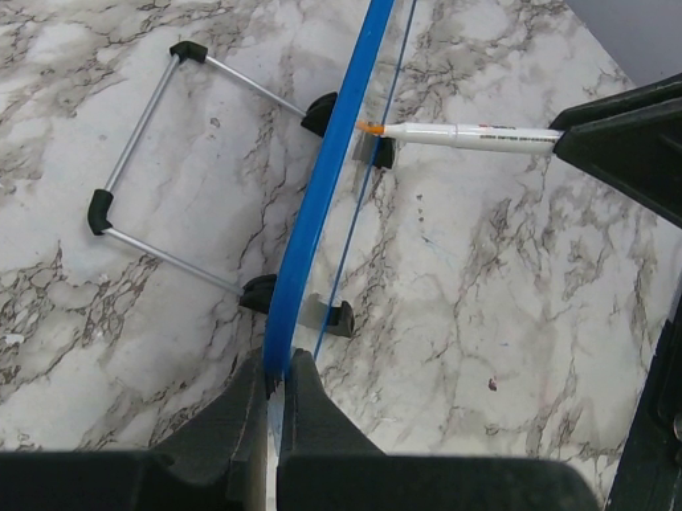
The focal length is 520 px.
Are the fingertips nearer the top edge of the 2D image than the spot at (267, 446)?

yes

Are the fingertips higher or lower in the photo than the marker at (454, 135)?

lower

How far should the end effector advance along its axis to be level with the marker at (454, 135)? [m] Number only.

0.104

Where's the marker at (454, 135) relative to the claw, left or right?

right

